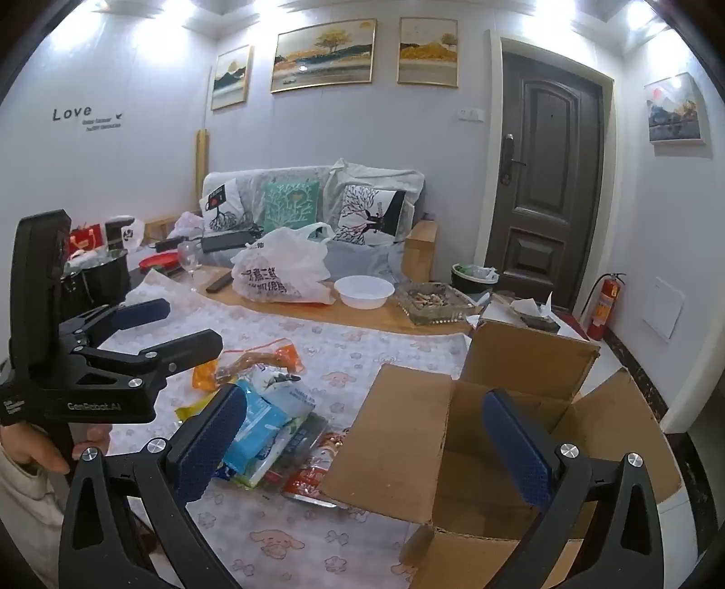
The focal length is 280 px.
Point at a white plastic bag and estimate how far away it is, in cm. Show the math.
Location: (283, 267)
Opposite edges: (282, 227), (282, 301)
Span in the image = 301 − 227 = 74 px
True span ≈ 16.3 cm
Distance = focal length × true span ÷ span in the image = 280 × 16.3 ÷ 74 = 61.7 cm
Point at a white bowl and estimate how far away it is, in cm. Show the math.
Location: (358, 291)
Opposite edges: (338, 292), (393, 292)
Span in the image = 393 − 338 = 55 px
True span ≈ 13.0 cm
Distance = focal length × true span ÷ span in the image = 280 × 13.0 ÷ 55 = 66.2 cm
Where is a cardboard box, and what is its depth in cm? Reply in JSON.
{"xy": [419, 459], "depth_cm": 17.4}
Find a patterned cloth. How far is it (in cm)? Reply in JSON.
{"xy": [275, 540], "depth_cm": 18.7}
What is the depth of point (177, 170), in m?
1.767
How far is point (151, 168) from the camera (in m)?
1.499
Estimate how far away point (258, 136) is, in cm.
178.2
